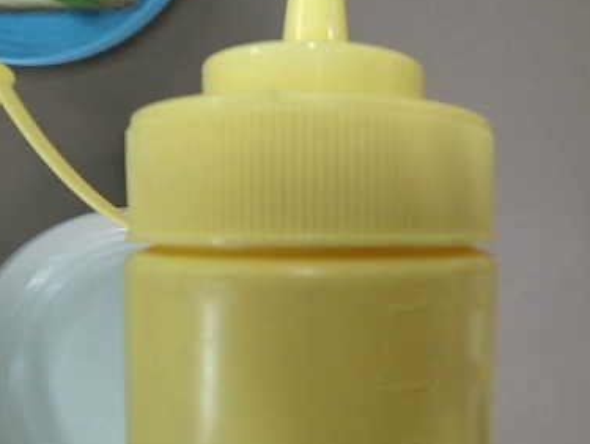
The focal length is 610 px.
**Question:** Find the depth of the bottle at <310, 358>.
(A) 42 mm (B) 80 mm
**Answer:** (B) 80 mm

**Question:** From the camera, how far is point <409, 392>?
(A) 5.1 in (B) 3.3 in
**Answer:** (B) 3.3 in

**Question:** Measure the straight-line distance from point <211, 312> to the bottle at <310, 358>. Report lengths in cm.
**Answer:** 1.5 cm

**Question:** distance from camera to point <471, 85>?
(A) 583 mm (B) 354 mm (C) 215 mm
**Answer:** (B) 354 mm

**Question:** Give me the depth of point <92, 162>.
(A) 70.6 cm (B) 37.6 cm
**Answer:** (B) 37.6 cm

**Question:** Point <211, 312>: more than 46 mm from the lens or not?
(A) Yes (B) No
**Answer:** (A) Yes

